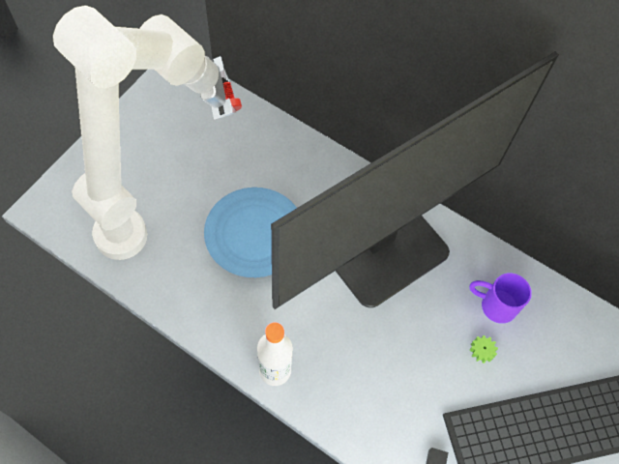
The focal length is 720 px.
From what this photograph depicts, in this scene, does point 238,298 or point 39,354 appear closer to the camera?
point 238,298

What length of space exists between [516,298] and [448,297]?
0.13 m

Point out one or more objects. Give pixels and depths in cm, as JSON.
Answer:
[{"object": "plate", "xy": [245, 230], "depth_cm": 147.0}, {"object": "gear", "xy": [484, 349], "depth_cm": 136.6}, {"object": "monitor", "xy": [398, 201], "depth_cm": 125.3}, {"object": "keyboard", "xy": [572, 421], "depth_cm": 131.6}]

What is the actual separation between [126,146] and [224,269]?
1.225 ft

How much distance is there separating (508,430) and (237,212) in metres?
0.67

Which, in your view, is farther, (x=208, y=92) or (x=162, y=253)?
(x=162, y=253)

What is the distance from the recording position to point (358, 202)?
1132 mm

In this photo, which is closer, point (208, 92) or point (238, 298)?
point (208, 92)

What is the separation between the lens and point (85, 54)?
97.6cm

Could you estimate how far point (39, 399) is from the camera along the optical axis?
6.745ft

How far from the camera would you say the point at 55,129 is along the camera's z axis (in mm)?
2464

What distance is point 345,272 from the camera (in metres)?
1.43

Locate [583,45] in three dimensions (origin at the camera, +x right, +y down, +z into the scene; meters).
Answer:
(0.442, -0.301, 1.184)

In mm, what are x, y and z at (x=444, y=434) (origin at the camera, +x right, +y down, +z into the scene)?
(243, 366, 1312)

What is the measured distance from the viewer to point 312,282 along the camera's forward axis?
1319mm

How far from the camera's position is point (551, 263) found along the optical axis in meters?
1.71

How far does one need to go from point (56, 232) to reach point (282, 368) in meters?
0.57

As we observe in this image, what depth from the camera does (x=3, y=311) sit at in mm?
2167
